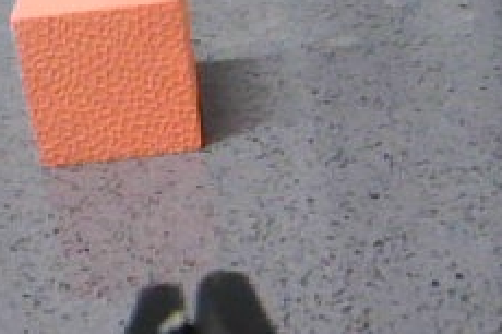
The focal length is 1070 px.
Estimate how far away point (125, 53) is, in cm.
36.2
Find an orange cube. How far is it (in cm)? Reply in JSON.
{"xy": [101, 25], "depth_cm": 35.8}
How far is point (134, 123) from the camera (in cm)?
37.1
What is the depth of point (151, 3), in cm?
35.5
